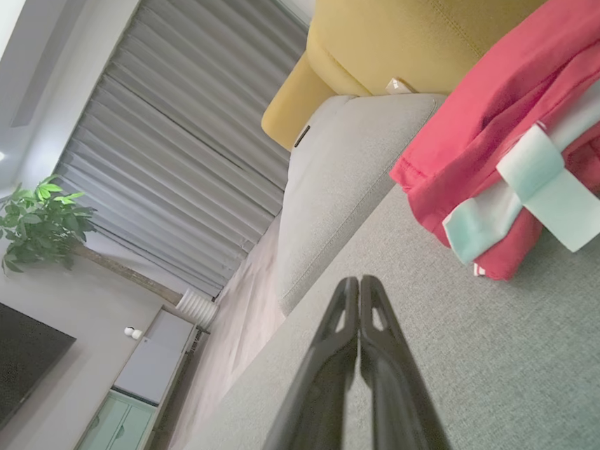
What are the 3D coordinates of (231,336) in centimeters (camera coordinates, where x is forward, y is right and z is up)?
(246.1, -47.4, -78.1)

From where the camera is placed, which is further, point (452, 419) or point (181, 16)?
point (181, 16)

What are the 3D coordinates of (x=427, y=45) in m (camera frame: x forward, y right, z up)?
(0.582, 0.215, 0.302)

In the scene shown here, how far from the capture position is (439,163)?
0.21m

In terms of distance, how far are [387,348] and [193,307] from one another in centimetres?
368.3

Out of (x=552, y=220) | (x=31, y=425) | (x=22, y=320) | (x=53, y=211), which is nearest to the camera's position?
(x=552, y=220)

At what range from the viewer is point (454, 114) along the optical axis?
0.21 m

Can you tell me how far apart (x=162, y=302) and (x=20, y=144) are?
2022mm

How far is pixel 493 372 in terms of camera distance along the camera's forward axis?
0.15 meters

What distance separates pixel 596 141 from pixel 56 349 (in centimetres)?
322.3

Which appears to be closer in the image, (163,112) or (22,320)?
(22,320)

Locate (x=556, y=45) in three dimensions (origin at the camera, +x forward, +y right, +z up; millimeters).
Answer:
(152, 120, 86)

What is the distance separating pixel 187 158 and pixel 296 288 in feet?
11.43

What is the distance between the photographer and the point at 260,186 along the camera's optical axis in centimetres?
396.4

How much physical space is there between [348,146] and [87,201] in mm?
3946

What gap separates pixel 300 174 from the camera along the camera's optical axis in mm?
1297

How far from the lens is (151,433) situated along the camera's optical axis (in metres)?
2.20

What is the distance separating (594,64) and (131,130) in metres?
4.18

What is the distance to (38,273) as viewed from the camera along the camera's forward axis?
319.5cm

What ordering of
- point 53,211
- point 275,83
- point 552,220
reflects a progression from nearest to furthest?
1. point 552,220
2. point 53,211
3. point 275,83

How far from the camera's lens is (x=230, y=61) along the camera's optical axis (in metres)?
3.59

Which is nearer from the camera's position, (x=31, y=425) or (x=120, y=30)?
(x=31, y=425)

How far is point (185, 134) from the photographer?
3817 millimetres
